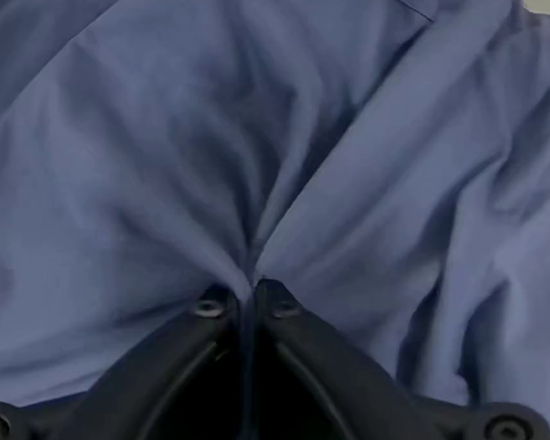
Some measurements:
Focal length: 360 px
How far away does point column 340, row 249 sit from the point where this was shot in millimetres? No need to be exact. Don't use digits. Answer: one hundred thirty-one millimetres
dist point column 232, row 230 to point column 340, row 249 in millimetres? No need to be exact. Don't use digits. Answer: thirty-nine millimetres
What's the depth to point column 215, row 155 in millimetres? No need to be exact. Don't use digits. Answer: one hundred thirty-three millimetres
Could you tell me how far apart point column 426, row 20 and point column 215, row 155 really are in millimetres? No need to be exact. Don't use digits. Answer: one hundred eighteen millimetres
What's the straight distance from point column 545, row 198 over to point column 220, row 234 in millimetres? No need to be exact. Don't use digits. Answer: one hundred fifty-one millimetres
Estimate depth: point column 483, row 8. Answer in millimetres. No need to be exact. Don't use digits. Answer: one hundred forty-seven millimetres
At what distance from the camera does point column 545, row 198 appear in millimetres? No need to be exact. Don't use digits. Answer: one hundred forty-seven millimetres
